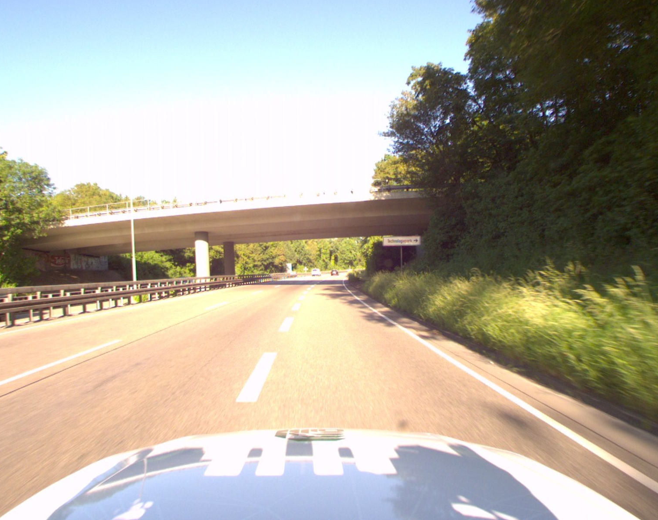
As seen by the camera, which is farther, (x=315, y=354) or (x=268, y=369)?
(x=315, y=354)

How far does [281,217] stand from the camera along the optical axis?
112 feet

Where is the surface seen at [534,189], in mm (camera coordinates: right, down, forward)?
(7573, -2570, 16203)

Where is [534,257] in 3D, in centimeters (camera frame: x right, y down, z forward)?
(658, -6, 1408)

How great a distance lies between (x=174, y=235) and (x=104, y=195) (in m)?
42.8

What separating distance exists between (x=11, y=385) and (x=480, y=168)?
75.1 feet

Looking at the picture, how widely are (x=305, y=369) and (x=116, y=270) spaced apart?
202 feet

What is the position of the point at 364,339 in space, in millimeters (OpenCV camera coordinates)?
(769, 1759, 9421)

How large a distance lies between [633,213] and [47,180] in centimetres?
4167

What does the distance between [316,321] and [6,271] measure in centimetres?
3438

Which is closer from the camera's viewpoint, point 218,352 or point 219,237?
point 218,352

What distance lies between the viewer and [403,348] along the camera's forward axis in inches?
328

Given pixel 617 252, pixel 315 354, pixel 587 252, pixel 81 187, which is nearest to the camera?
pixel 315 354

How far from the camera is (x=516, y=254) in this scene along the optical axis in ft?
51.0

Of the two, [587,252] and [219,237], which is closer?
[587,252]

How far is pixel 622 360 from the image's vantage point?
4.56m

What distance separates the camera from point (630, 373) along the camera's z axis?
4467 mm

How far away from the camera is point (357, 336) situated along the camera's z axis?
9.85 metres

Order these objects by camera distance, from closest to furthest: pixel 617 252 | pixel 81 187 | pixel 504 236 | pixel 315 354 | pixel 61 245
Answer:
pixel 315 354 → pixel 617 252 → pixel 504 236 → pixel 61 245 → pixel 81 187

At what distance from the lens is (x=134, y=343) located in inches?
346

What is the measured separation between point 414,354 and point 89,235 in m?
37.6

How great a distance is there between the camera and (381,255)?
1971 inches

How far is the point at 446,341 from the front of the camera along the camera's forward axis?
921cm
